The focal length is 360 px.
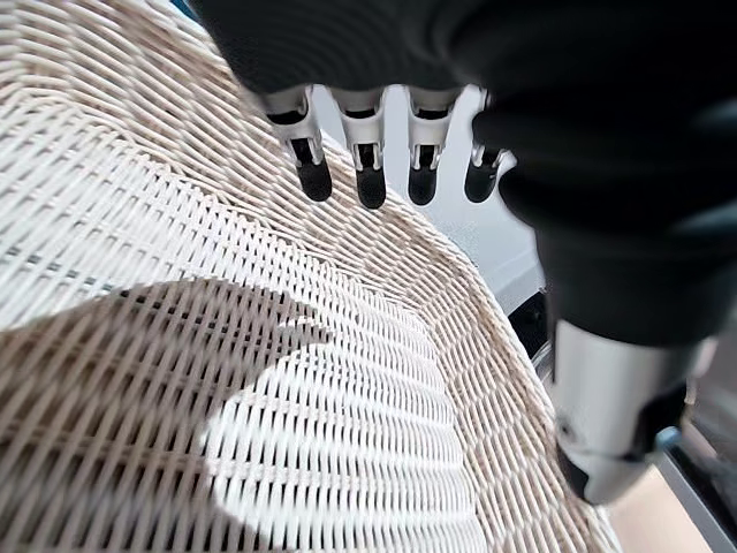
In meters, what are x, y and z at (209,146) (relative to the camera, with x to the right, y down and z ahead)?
(-0.091, -0.082, 0.195)

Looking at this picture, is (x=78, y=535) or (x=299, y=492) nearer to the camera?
(x=78, y=535)

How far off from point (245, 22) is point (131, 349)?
111 mm

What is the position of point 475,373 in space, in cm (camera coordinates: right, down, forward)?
(7.3, 5.6, 26.5)

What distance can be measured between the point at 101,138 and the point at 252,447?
0.157 metres

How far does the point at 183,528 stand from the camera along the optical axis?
10.8 cm

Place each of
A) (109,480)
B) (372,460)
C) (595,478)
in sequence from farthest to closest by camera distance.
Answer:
(372,460)
(109,480)
(595,478)

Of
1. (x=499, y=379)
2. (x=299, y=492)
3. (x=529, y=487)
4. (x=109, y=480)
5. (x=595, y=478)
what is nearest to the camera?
(x=595, y=478)

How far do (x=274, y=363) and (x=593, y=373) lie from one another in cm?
13.6

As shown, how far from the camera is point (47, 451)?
9.6 cm

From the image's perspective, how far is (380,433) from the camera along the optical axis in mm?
192

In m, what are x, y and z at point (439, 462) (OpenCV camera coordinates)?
(0.038, 0.098, 0.212)

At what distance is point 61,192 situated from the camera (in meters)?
0.141

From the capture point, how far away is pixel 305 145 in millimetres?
122

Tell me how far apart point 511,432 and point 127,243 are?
0.233m

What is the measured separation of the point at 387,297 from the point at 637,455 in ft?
0.713

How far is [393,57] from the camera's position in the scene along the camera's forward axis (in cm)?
6.5

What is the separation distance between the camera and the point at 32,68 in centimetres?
15.1

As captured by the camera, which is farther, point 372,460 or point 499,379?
point 499,379

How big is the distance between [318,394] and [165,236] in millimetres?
103

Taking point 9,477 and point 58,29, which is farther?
point 58,29

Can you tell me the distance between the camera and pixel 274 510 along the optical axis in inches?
5.11

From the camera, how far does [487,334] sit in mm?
274
